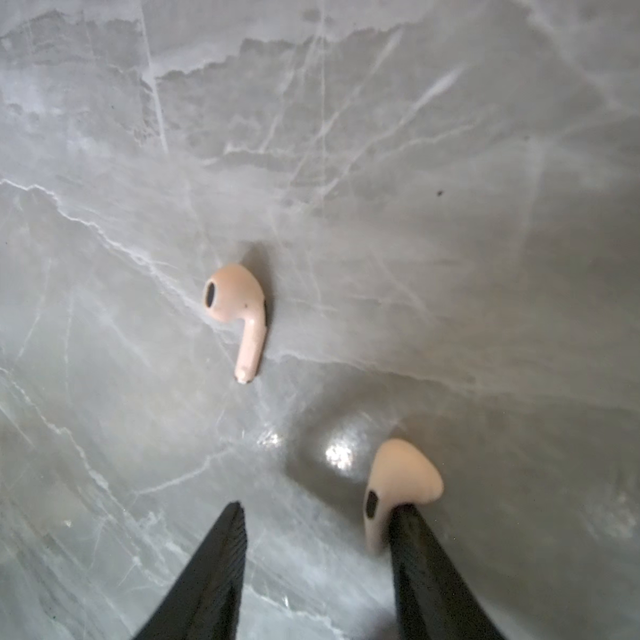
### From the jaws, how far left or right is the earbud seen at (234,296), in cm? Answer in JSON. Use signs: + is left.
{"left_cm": 2.1}

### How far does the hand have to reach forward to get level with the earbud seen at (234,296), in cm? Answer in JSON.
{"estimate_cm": 2.5}

